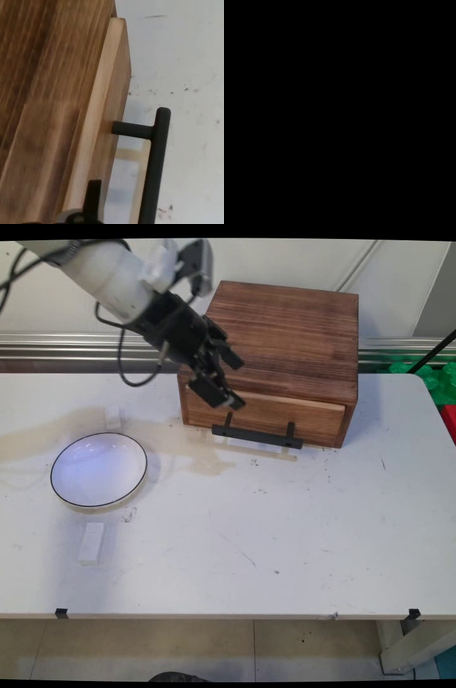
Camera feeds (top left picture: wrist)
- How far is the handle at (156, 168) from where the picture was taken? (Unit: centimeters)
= 33.6
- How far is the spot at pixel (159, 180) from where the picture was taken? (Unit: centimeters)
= 33.4
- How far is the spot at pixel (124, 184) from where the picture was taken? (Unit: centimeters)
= 41.0
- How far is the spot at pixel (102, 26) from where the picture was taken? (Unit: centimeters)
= 34.5
